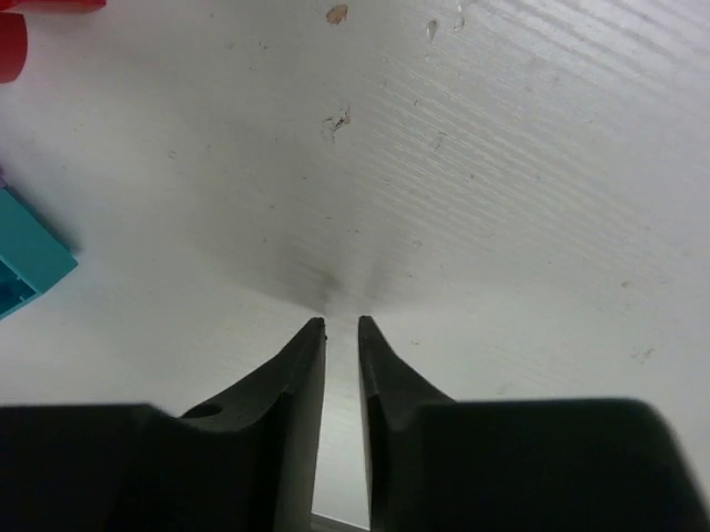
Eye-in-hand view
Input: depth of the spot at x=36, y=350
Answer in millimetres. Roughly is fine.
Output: Approximately 174 millimeters.
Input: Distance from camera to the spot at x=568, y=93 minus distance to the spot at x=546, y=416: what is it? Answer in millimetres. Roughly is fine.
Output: Approximately 84 millimeters.
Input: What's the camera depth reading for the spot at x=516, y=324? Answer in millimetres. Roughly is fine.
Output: Approximately 158 millimeters.
